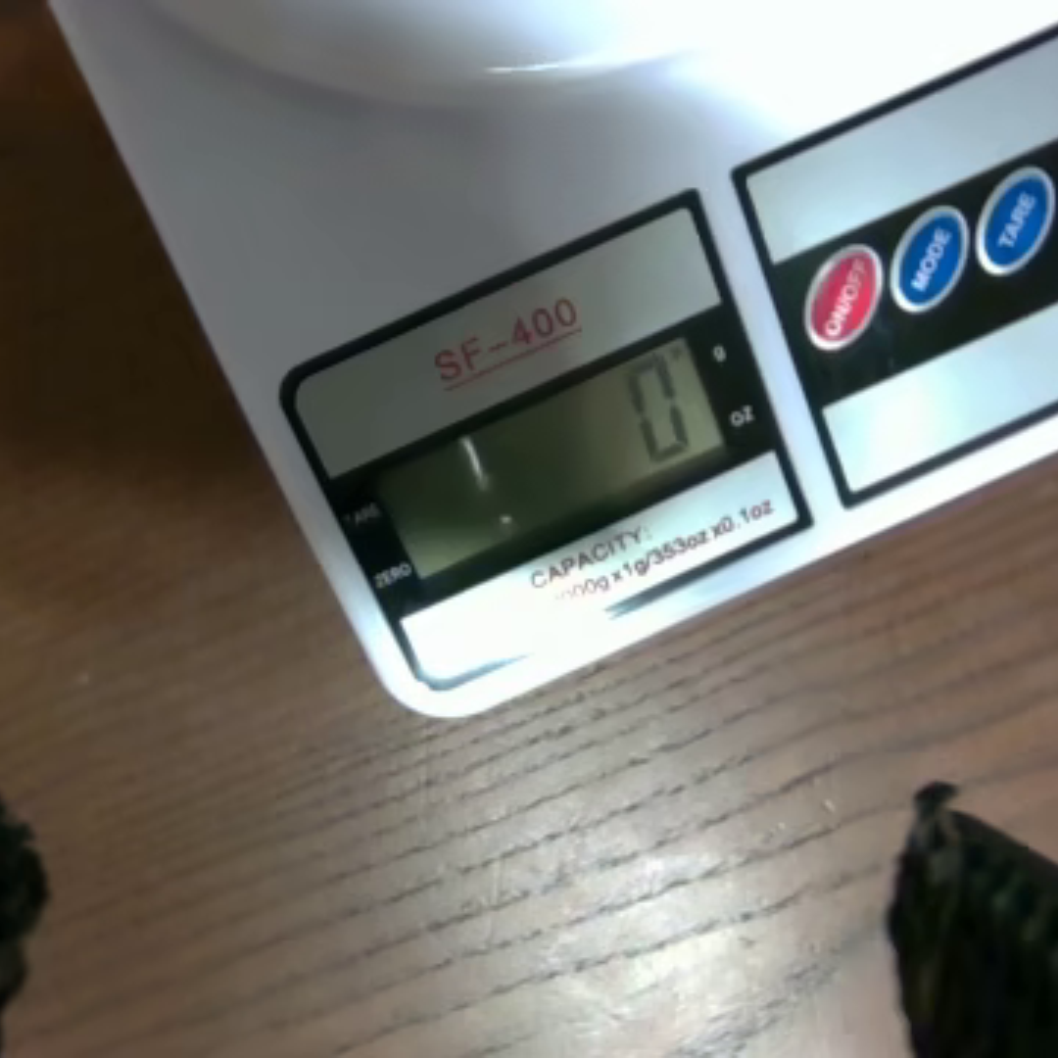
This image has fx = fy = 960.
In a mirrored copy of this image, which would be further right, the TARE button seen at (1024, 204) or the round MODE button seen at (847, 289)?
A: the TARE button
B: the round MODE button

B

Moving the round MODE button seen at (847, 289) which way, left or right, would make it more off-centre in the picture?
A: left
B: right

B

